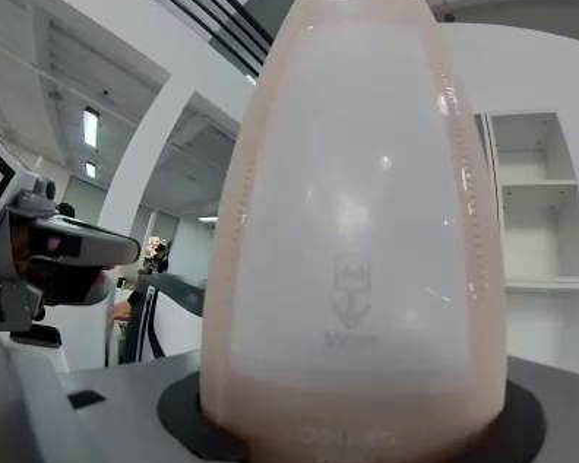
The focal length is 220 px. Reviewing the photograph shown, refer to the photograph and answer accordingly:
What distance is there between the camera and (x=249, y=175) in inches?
3.22

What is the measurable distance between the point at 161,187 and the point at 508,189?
16.174 feet

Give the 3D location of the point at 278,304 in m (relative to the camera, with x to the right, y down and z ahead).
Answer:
(-0.004, 0.022, 0.066)

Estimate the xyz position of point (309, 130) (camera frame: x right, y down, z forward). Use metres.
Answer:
(0.006, -0.037, 0.079)

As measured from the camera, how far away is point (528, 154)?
517 millimetres

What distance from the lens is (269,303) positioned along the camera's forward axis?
67 millimetres

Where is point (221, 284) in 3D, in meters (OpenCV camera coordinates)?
(-0.023, 0.017, 0.074)

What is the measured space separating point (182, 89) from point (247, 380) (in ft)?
6.00

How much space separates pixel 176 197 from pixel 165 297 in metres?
4.35

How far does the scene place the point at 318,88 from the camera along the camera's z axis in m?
0.08

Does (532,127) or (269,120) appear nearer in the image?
(269,120)

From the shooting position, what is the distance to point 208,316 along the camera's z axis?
0.07 metres

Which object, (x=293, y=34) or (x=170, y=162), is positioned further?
(x=170, y=162)

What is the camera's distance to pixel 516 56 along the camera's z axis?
0.59 meters

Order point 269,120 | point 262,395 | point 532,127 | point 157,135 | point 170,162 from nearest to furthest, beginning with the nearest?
point 262,395 < point 269,120 < point 532,127 < point 157,135 < point 170,162

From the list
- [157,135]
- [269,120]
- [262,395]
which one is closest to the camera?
[262,395]

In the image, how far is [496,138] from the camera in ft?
1.82

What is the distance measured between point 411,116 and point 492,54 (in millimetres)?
1516

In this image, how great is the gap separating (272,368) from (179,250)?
6.37 metres

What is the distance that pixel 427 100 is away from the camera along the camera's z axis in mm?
68

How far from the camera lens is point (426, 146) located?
6.4 cm

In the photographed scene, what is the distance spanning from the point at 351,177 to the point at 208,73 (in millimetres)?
2004

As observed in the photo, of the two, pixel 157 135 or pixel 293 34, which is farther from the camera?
pixel 157 135
